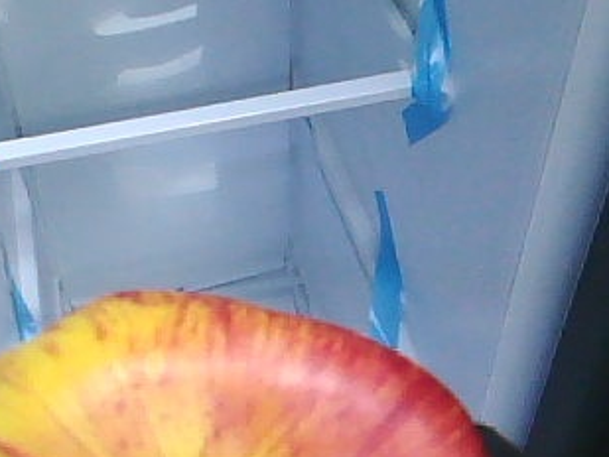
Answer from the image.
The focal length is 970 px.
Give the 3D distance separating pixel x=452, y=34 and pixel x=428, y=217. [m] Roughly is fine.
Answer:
0.14m
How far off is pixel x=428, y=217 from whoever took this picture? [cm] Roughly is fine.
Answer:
69cm
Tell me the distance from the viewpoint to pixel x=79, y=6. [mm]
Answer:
881mm
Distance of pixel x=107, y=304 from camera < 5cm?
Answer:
No
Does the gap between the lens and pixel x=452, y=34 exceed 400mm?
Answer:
Yes
